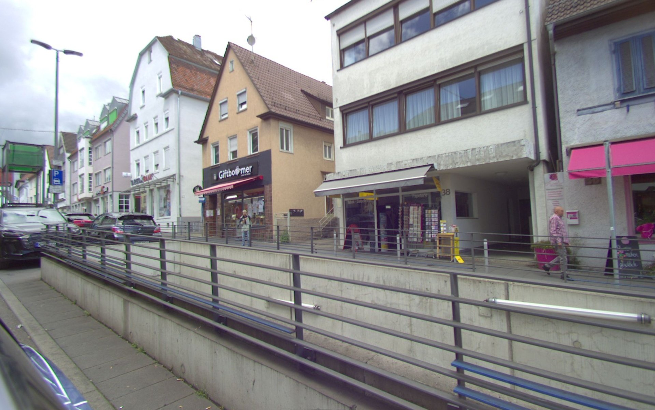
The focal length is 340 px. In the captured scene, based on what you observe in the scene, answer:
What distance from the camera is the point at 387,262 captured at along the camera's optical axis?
430 inches

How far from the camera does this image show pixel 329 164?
71.1 feet

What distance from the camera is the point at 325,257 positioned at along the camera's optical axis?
12008mm

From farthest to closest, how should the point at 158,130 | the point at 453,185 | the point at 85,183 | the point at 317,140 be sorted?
the point at 85,183
the point at 158,130
the point at 317,140
the point at 453,185

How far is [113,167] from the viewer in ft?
115

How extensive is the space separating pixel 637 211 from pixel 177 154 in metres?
25.8

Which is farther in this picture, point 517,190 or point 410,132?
point 517,190

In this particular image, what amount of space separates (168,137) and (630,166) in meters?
27.1

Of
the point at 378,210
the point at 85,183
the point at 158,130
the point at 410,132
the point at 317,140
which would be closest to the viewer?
the point at 410,132

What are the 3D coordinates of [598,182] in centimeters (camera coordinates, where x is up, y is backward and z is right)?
(54, -896, 728)

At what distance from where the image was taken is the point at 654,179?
13.0 m

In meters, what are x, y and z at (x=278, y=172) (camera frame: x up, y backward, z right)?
(1.67, -18.40, -2.39)

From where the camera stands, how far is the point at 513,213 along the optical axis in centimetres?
1732

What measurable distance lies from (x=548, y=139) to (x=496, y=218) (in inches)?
215

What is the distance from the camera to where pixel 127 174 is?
31417 millimetres

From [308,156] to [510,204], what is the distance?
11.2 metres

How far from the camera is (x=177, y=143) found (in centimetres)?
2580

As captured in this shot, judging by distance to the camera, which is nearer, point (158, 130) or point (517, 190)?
point (517, 190)

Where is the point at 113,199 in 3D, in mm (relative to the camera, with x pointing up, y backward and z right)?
(408, -35107, -21575)

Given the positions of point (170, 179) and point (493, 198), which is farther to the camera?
point (170, 179)

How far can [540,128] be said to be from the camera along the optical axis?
988 centimetres

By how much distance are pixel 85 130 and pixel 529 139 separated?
52.1 m

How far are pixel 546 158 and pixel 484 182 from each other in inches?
172
